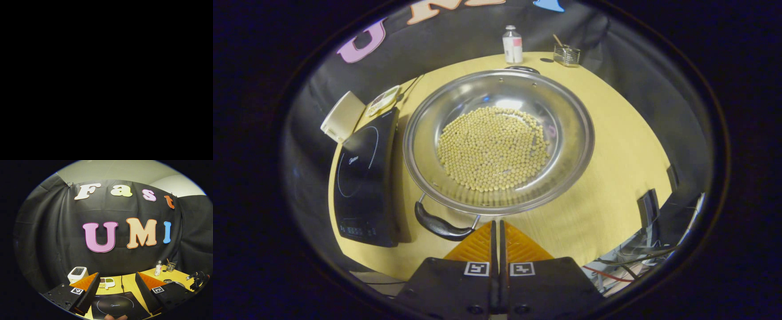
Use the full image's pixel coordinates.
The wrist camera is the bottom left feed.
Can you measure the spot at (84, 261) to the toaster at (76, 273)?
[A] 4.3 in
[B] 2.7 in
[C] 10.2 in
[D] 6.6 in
D
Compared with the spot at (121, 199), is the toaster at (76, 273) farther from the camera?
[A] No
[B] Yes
A
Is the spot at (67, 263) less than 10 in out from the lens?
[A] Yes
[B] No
B
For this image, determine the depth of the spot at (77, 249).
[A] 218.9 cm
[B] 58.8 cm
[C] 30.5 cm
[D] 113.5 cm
B
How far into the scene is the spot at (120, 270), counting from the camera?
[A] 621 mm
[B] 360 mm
A
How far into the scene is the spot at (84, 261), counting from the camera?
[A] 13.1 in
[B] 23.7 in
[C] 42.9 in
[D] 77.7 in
B
